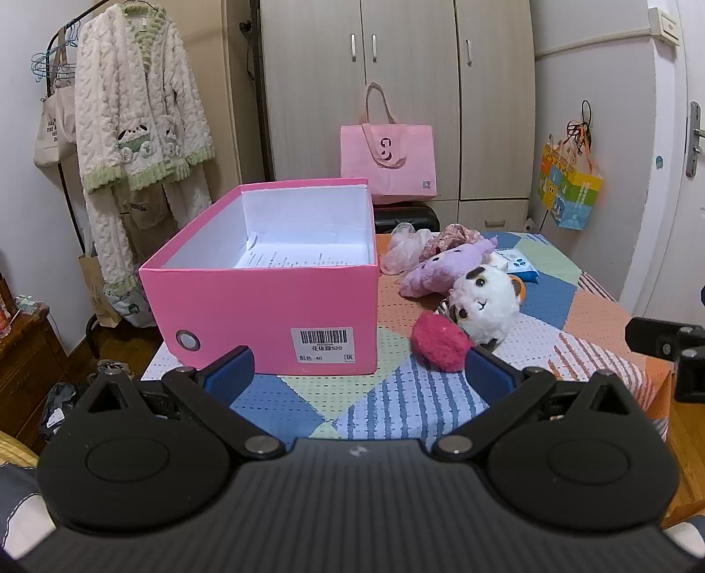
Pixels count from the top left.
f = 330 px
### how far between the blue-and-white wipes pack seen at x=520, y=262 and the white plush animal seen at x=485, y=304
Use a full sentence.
From the blue-and-white wipes pack seen at x=520, y=262 to the white plush animal seen at x=485, y=304 it is 6.9 in.

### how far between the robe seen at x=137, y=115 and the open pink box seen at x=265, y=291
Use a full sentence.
From the robe seen at x=137, y=115 to the open pink box seen at x=265, y=291 it is 35.4 in.

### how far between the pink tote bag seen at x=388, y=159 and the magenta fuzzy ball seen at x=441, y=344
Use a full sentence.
From the pink tote bag seen at x=388, y=159 to the magenta fuzzy ball seen at x=441, y=344 it is 34.6 in.

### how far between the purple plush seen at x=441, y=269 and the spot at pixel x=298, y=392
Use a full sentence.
From the purple plush seen at x=441, y=269 to the spot at pixel x=298, y=392 it is 7.1 in.

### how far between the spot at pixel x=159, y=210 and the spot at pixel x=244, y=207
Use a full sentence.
From the spot at pixel x=159, y=210 to the spot at pixel x=244, y=207 it is 38.5 in.

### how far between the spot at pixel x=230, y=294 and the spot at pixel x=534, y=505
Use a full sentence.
From the spot at pixel x=230, y=294 to the spot at pixel x=534, y=505 it is 9.4 in.

